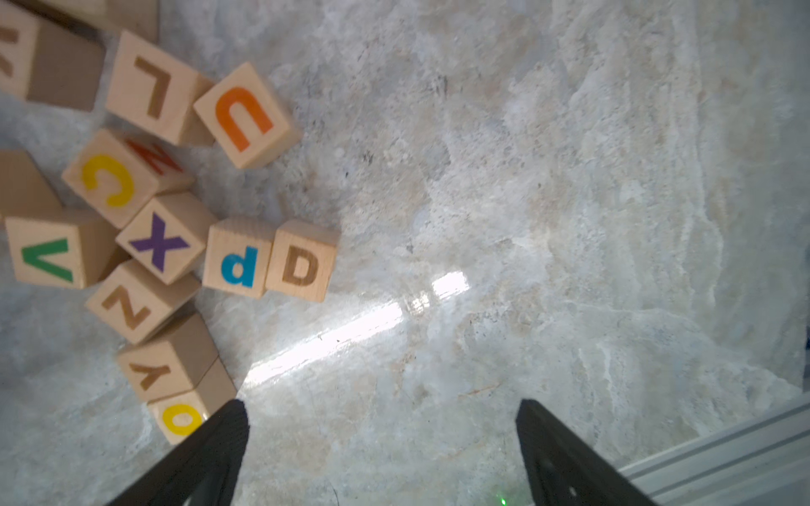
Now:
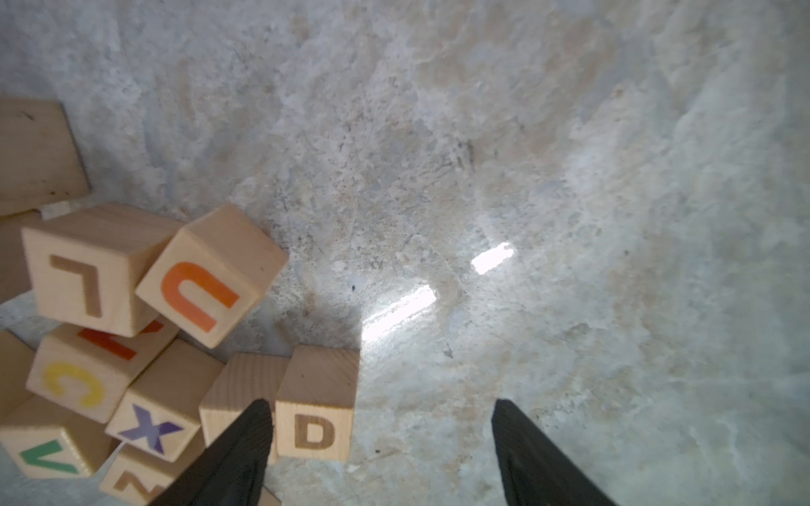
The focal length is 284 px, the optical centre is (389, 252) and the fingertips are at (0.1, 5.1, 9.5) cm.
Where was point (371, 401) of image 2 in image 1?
[342, 285]
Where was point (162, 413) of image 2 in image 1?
[176, 226]
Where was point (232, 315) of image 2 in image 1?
[263, 140]
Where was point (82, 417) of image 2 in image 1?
[101, 218]
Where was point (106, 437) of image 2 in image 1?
[114, 246]
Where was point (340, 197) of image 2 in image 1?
[351, 96]
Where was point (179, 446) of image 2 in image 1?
[180, 266]
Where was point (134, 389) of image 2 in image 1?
[159, 199]
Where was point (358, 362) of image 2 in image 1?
[339, 240]
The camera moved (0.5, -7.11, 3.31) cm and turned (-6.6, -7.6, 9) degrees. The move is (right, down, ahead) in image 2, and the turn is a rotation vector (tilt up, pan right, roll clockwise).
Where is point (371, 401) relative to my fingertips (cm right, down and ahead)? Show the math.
In image 1: (342, 285)
Lens distortion: small
With the camera's turn undone = (342, 285) rotated by (6.6, 7.6, -9) degrees = (383, 256)
Disparity in y = 256 - 401 = -145 px
Pixels from centre = 256 - 252 = 4 px
Depth = (focal length × move down - pixels from centre × move ahead) / disparity = (284 × (-7.11) - 4 × 3.31) / (-145) = (-2019.24 - 13.24) / (-145) = -2032.48 / (-145) = 14.0 cm
Right of the camera ≈ -0.9 cm
Down from the camera ≈ 6.8 cm
From the fingertips = (right, down, depth) - fingertips = (-0.9, 6.8, 14.0) - (0.1, 5.1, 9.5) = (-1.0, 1.7, 4.5) cm
If I closed now, would that point be between the fingertips? no
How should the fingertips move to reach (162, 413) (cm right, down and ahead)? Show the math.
In image 1: (176, 226)
Lens distortion: small
With the camera's turn undone = (176, 226) rotated by (6.6, 7.6, -9) degrees = (224, 225)
Disparity in y = 225 - 413 = -188 px
Pixels from centre = 225 - 252 = -27 px
Depth = (focal length × move down - pixels from centre × move ahead) / disparity = (284 × (-7.11) - (-27) × 3.31) / (-188) = (-2019.24 - (-89.37)) / (-188) = -1929.87 / (-188) = 10.3 cm
Right of the camera ≈ -8.2 cm
Down from the camera ≈ 5.5 cm
From the fingertips = (right, down, depth) - fingertips = (-8.2, 5.5, 10.3) - (0.1, 5.1, 9.5) = (-8.3, 0.4, 0.8) cm
If I closed now, would that point be between the fingertips? no
